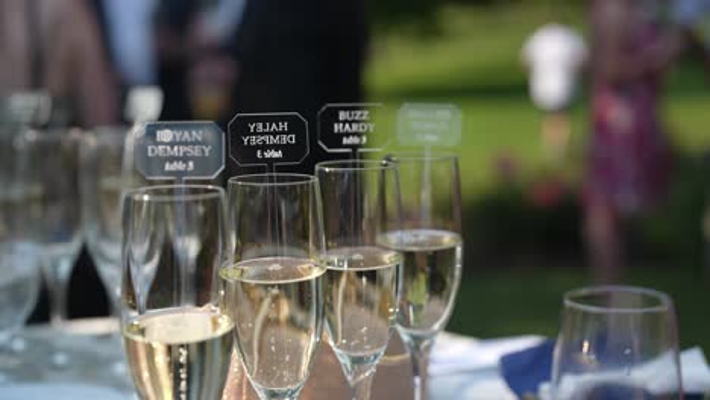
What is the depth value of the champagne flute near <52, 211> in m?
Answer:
1.37
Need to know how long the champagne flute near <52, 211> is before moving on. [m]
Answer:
0.21
